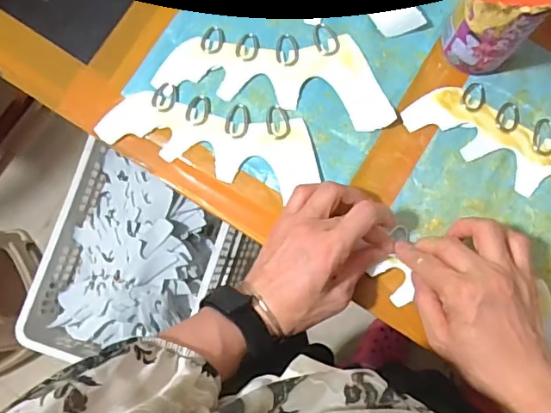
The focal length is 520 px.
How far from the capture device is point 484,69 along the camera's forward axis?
0.450 m

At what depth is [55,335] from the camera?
102.1cm

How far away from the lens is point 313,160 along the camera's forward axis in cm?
45.8

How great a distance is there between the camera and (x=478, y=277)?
0.358 m

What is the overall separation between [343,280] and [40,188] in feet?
3.384

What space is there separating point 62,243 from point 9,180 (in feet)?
1.012

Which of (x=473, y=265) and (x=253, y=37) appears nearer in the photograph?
(x=473, y=265)

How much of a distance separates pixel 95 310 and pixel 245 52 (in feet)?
2.228

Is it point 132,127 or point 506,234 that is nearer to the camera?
point 506,234

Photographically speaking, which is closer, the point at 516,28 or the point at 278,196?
the point at 516,28

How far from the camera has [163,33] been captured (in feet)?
1.592

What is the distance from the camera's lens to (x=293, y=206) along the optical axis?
0.421 m

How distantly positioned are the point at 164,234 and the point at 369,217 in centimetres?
68.1

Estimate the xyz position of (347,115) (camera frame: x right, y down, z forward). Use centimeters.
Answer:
(6.5, -8.2, 46.1)

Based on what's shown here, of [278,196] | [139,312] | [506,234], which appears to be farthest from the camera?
[139,312]

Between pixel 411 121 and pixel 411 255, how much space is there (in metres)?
0.123

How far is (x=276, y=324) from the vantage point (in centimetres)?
38.6

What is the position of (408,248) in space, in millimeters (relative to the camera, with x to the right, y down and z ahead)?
(111, 35, 425)

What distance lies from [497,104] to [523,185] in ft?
0.248

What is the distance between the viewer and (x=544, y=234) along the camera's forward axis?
43.8 cm

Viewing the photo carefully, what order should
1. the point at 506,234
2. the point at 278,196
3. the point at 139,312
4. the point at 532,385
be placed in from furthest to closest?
the point at 139,312, the point at 278,196, the point at 506,234, the point at 532,385

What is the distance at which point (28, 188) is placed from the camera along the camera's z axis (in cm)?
122.4

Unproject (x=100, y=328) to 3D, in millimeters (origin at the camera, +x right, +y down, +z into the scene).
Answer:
(-327, 228, 977)
